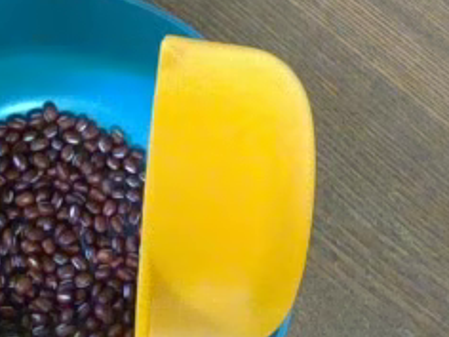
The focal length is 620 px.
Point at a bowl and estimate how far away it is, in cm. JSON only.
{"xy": [12, 44], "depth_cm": 23.5}
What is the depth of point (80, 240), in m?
0.252
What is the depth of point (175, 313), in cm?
10.3
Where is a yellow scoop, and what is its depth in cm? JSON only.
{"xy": [233, 130], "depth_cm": 10.3}
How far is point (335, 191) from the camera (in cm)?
31.6
